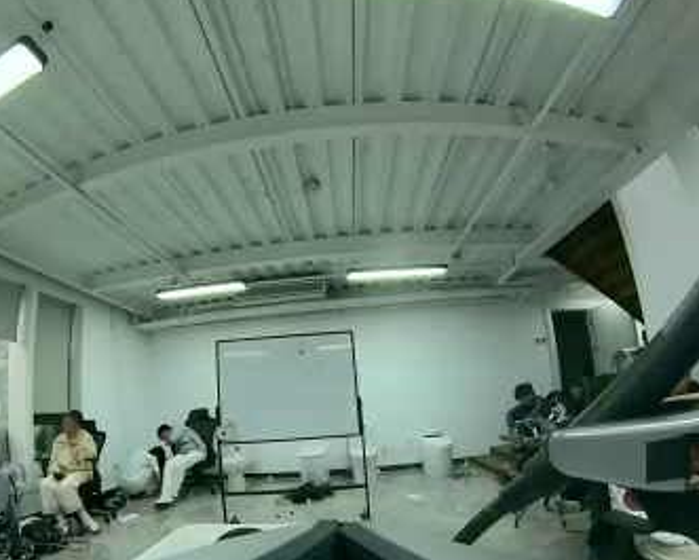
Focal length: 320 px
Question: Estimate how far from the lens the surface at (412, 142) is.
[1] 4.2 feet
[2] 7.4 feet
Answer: 2

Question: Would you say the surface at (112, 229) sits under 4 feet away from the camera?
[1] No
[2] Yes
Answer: 1

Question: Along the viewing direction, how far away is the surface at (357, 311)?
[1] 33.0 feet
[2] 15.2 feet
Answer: 2

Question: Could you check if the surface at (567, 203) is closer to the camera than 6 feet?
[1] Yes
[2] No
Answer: 2

